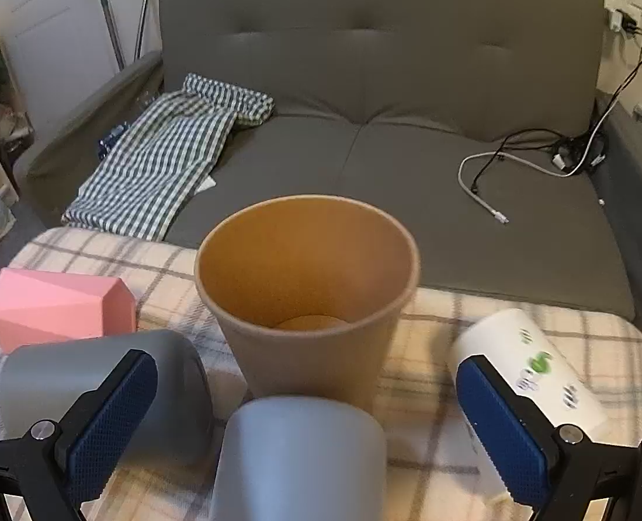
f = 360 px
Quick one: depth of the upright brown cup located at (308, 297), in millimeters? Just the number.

207

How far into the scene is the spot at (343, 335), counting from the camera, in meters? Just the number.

0.115

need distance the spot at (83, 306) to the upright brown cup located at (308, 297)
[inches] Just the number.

5.2

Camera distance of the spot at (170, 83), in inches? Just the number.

35.3

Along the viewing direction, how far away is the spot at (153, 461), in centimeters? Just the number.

13.2

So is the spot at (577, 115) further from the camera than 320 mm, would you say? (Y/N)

Y

